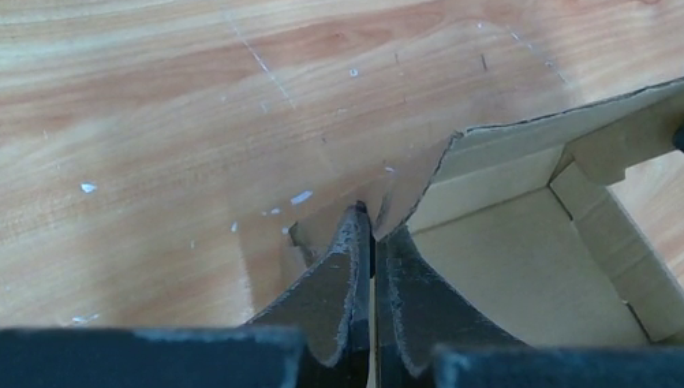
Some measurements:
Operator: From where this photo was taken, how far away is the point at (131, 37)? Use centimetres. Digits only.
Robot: 20.0
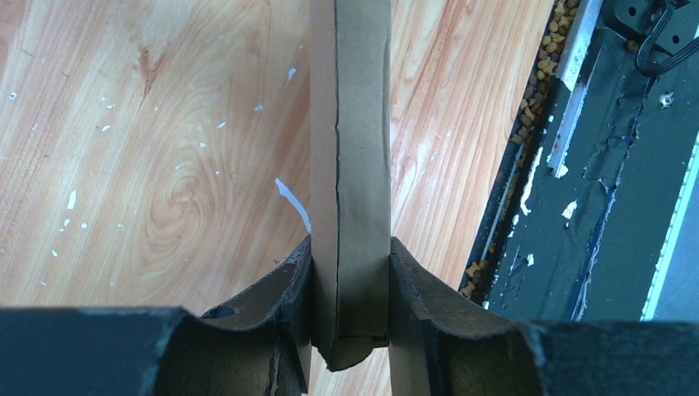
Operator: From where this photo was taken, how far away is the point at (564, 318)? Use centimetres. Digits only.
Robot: 23.3
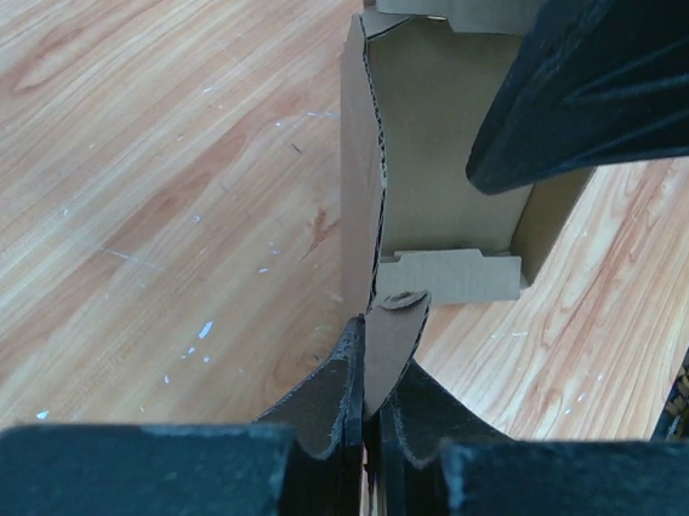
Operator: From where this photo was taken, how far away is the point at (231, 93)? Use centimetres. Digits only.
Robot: 28.4
